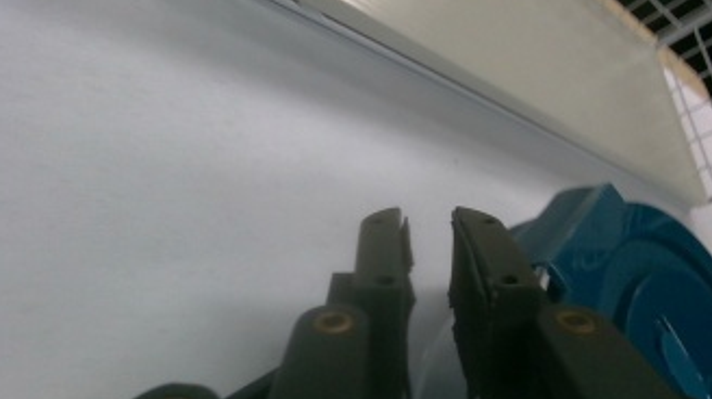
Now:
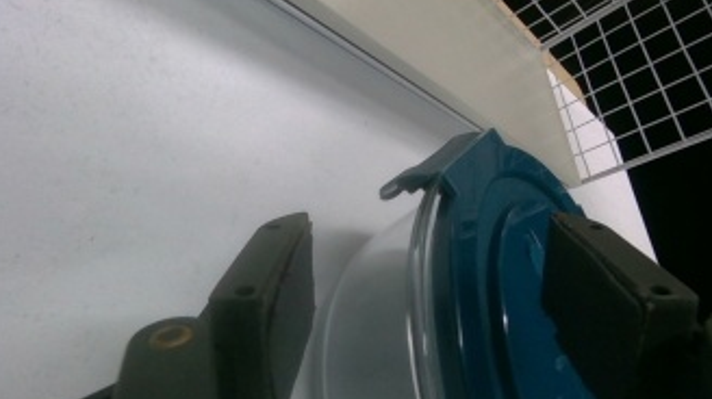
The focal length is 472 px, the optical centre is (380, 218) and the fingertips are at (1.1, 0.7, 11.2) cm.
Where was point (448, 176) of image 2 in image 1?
[557, 265]
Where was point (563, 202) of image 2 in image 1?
[705, 267]
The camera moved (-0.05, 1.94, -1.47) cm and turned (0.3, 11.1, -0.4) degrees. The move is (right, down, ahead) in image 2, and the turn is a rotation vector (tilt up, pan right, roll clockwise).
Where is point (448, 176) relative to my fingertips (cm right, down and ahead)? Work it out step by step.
Match in image 1: (557, 265)
Lens distortion: small
Corrected for the turn = (557, 265) rotated by (-0.3, -11.1, 0.4) degrees = (458, 266)
Shift in y = 266 - 176 = 90 px
Pixels from centre = 266 - 218 = 48 px
Depth = (focal length * move down - pixels from centre * move ahead) / shift = (472 * 1.94 - 48 * (-1.47)) / 90 = (915.68 - (-70.56)) / 90 = 986.24 / 90 = 11.0 cm
Right of the camera = (x - centre x) * depth / focal length = (448 - 380) * 11.0 / 472 = 1.6 cm
Down from the camera = (y - centre y) * depth / focal length = (176 - 218) * 11.0 / 472 = -1.0 cm
From the fingertips = (right, down, depth) - fingertips = (1.6, -1.0, 11.0) - (1.1, 0.7, 11.2) = (0.5, -1.7, -0.2) cm
Would closing now pinch that exact spot? maybe
